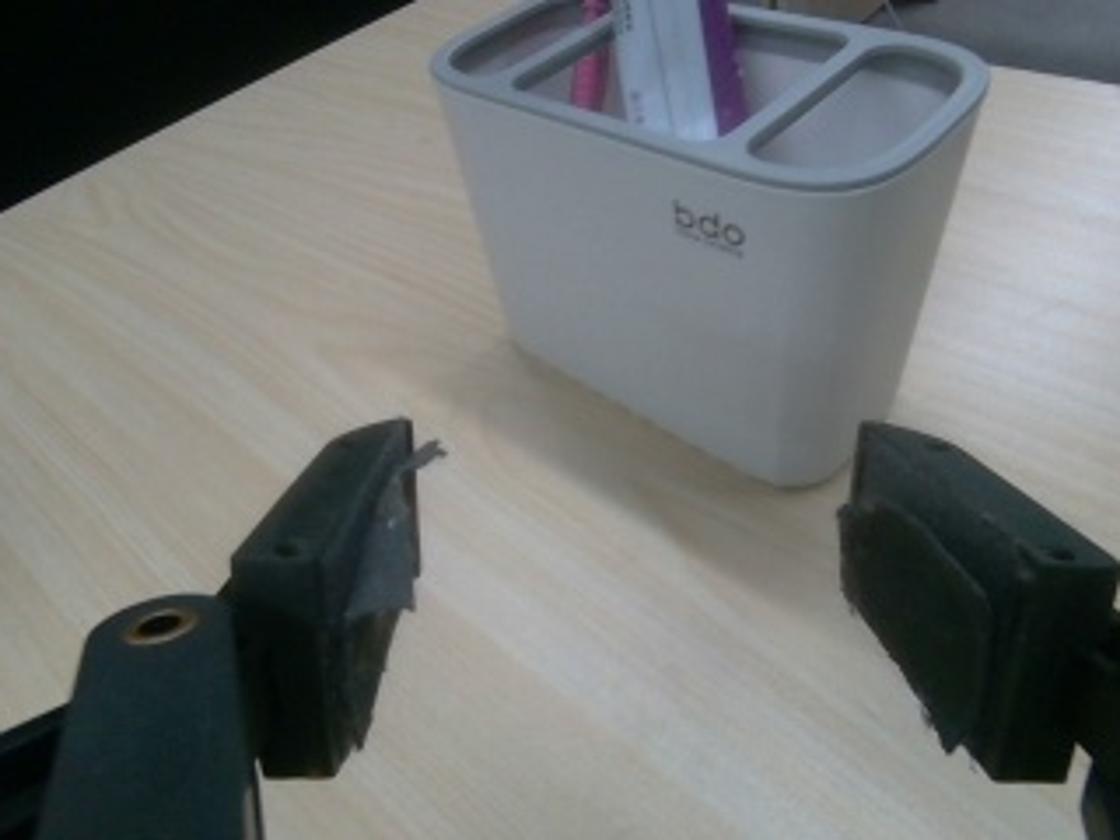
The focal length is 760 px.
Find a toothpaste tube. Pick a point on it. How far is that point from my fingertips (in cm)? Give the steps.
Where the fingertips would meet: at (622, 464), depth ≈ 11.2 cm
Toothpaste tube: at (684, 85), depth ≈ 22.2 cm
Ahead = object depth − fingertip depth = 22.2 − 11.2 = 11.0 cm
Right of the fingertips ≈ 2.7 cm
Down from the fingertips ≈ -10.4 cm
Straight-line distance = √(ahead² + right² + down²) = √(11.0² + 2.7² + (-10.4)²) = 15.4 cm
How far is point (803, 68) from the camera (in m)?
0.215
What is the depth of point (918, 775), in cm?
18.2
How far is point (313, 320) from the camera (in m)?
0.337
